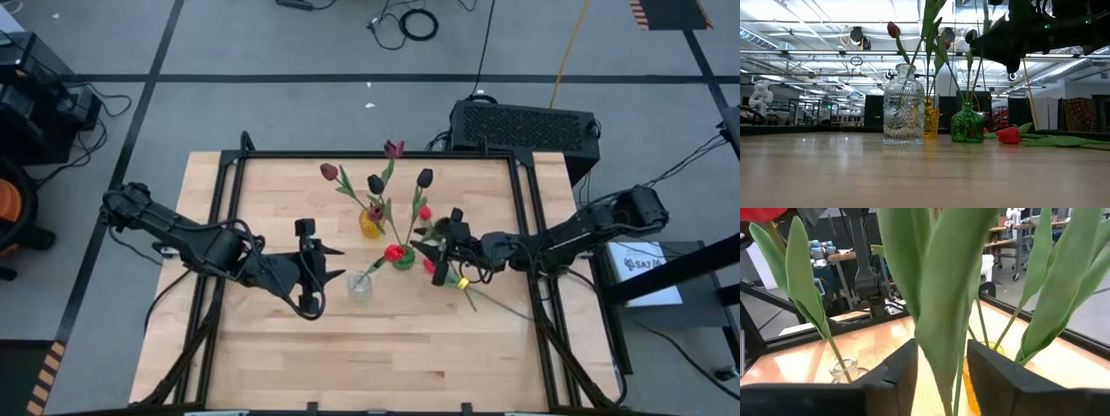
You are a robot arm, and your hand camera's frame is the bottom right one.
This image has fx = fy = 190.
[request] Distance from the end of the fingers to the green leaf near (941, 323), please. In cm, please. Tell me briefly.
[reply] The distance separating the green leaf near (941, 323) from the fingertips is 2.1cm.
